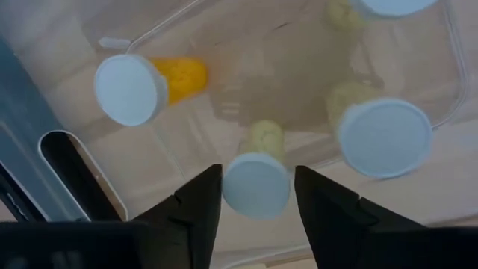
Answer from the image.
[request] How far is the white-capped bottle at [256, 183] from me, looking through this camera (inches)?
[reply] 3.7 in.
